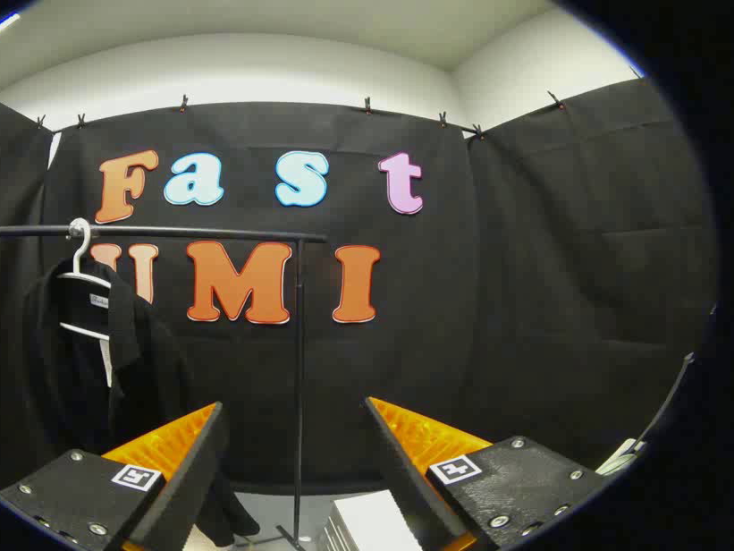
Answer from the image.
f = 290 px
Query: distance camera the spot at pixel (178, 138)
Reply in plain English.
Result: In camera coordinates, the spot at pixel (178, 138) has a depth of 34.0 in.
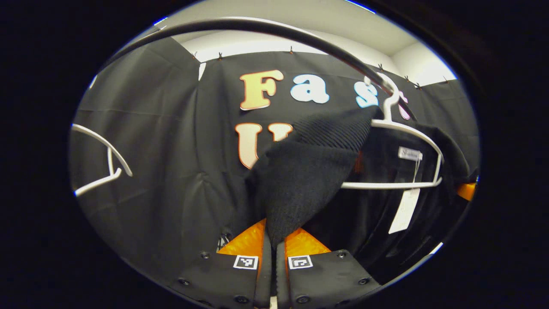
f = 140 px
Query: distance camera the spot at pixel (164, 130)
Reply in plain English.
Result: In camera coordinates, the spot at pixel (164, 130) has a depth of 22.0 in.
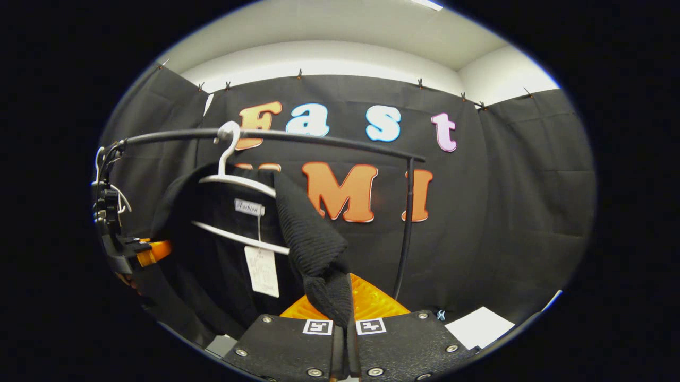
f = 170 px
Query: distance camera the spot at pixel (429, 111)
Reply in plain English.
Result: In camera coordinates, the spot at pixel (429, 111) has a depth of 33.8 in.
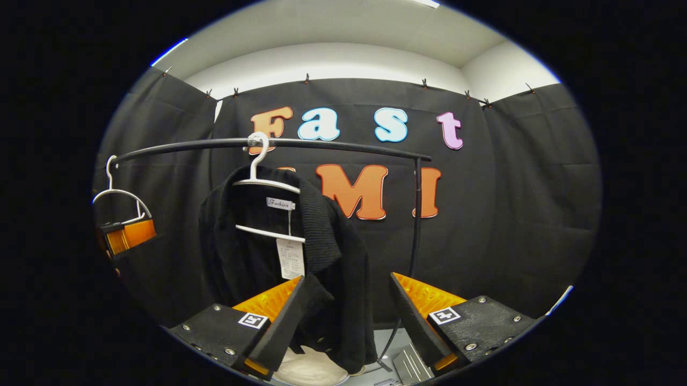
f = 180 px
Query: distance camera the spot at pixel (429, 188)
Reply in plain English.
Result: In camera coordinates, the spot at pixel (429, 188) has a depth of 35.9 in.
